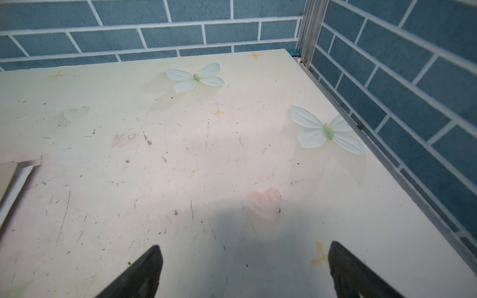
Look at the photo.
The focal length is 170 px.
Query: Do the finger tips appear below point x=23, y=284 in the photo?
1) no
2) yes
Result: 1
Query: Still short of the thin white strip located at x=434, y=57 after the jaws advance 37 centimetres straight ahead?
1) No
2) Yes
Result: 1
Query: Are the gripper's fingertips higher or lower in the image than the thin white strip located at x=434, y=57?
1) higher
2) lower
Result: 2
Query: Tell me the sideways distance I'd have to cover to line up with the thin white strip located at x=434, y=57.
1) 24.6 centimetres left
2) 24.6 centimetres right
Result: 2
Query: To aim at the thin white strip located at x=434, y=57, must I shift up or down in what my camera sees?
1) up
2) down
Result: 1
